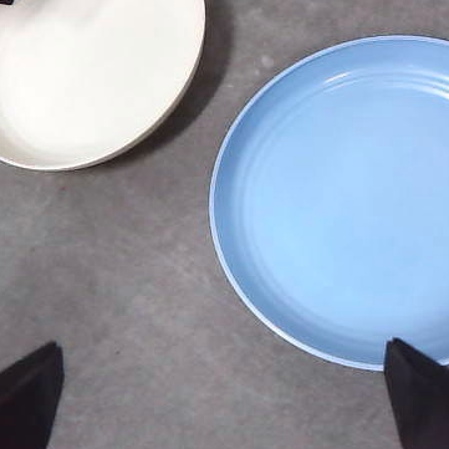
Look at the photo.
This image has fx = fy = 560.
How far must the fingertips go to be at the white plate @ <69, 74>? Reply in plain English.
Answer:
The distance separating the white plate @ <69, 74> from the fingertips is 35.7cm.
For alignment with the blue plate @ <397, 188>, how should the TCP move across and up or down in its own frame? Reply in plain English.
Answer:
In the gripper's frame, pointing the fingers straight at the blue plate @ <397, 188> calls for a shift of 10.3cm right and 2.9cm down.
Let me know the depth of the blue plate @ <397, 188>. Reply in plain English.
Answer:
From where the picture was taken, the blue plate @ <397, 188> is about 33.4cm away.
